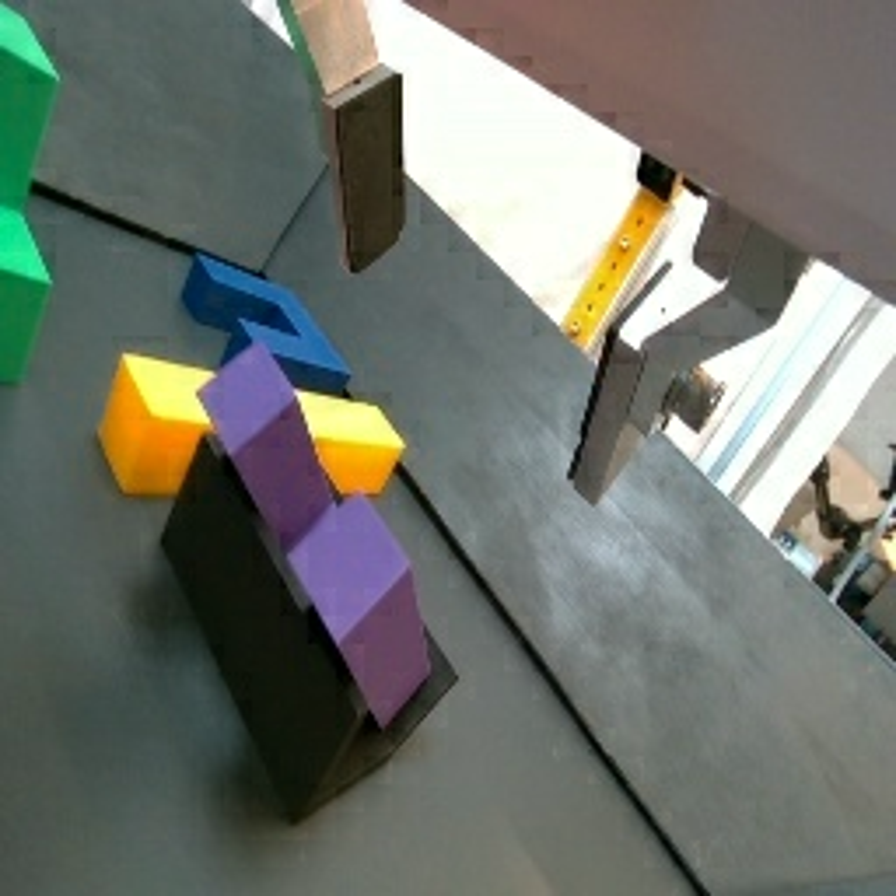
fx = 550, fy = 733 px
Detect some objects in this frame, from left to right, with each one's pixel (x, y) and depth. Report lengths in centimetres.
1. yellow block: [152, 425], 25.1 cm
2. blue block: [229, 299], 43.2 cm
3. purple block: [257, 418], 20.6 cm
4. black block holder: [313, 729], 20.0 cm
5. purple block: [348, 561], 18.0 cm
6. yellow block: [600, 295], 57.2 cm

